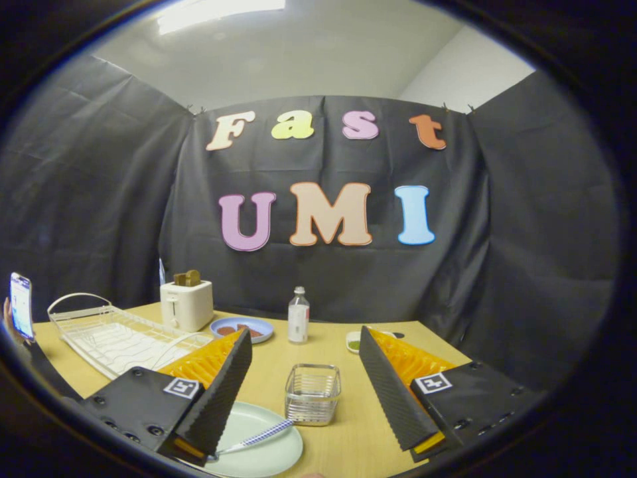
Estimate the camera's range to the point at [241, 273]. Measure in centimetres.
95.8 centimetres
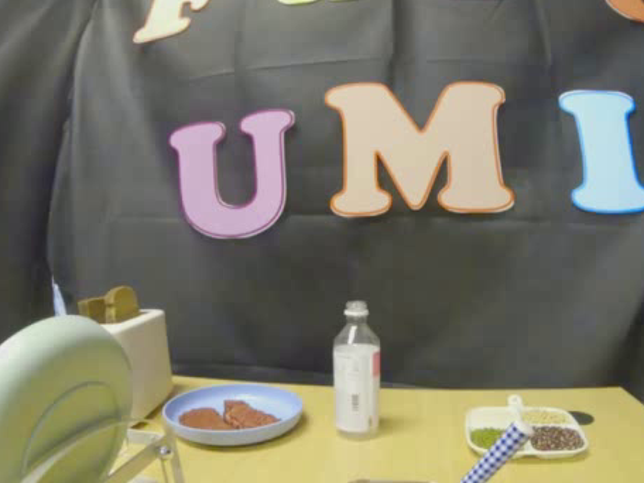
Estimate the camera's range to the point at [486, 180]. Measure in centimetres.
84.0 centimetres
